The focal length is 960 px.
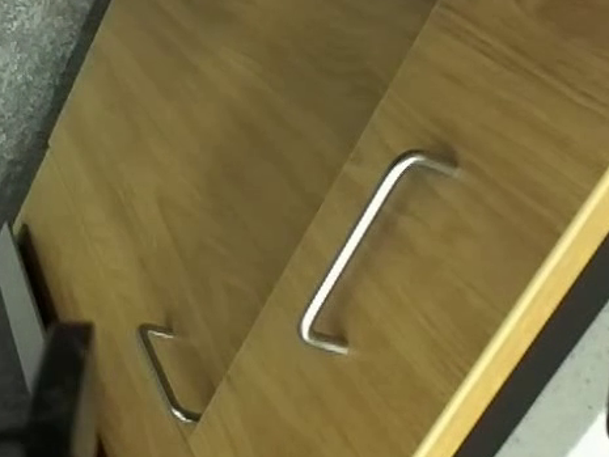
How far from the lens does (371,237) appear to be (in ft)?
1.57

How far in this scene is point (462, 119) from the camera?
45.3 centimetres

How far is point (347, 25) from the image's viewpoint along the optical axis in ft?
2.06

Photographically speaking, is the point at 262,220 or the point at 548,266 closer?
the point at 548,266

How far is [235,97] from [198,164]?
58mm

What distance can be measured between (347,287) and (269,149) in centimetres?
19.7

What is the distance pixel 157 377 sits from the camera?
0.64 meters

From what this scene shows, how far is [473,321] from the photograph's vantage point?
413 millimetres

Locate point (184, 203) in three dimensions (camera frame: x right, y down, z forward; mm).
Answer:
(-93, -19, 730)

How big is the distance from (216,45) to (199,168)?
0.11 meters

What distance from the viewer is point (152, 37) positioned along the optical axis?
0.87 meters

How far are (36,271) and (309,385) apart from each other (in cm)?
52.3

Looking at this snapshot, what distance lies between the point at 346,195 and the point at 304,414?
11.3 centimetres

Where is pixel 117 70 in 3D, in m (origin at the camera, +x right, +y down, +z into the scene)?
(-0.182, -0.154, 0.916)

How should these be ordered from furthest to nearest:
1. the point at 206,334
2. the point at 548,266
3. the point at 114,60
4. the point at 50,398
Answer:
the point at 114,60
the point at 206,334
the point at 548,266
the point at 50,398

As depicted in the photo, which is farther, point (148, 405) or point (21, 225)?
point (21, 225)

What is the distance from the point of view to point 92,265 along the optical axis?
82.7 cm

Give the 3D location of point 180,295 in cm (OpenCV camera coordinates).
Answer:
(-9.1, 4.9, 69.3)

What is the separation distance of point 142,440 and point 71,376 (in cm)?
56.1

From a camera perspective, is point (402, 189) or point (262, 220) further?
point (262, 220)

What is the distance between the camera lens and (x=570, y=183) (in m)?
0.40

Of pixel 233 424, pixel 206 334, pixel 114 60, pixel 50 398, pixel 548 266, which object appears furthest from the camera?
pixel 114 60

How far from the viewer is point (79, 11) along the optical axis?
1.09 meters
